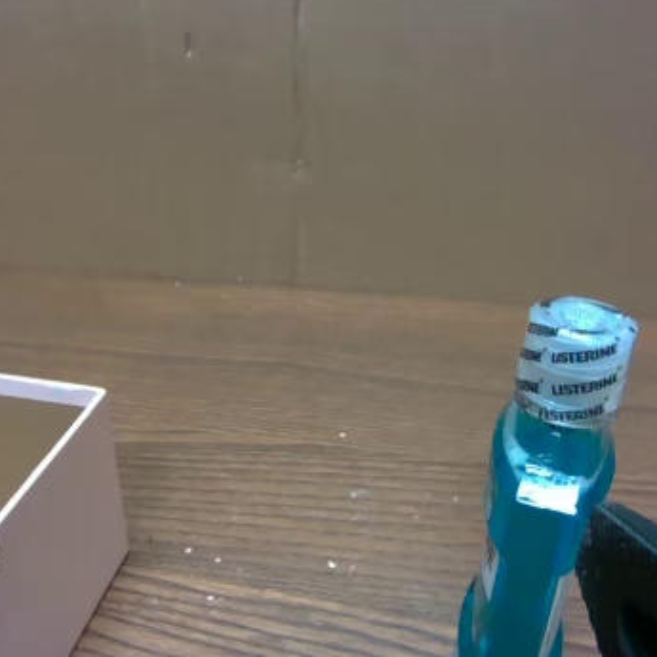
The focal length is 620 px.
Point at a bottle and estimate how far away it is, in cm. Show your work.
Location: (555, 454)
Edges: (490, 471), (606, 492)
Size in the image = √((606 - 490)² + (492 - 471)²) = 118 px
Physical size ≈ 3.6 cm
Depth = focal length × physical size / size in the image = 620 × 3.6 / 118 = 18.9 cm
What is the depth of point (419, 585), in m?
0.311
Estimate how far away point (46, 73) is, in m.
0.592
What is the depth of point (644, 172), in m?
0.532
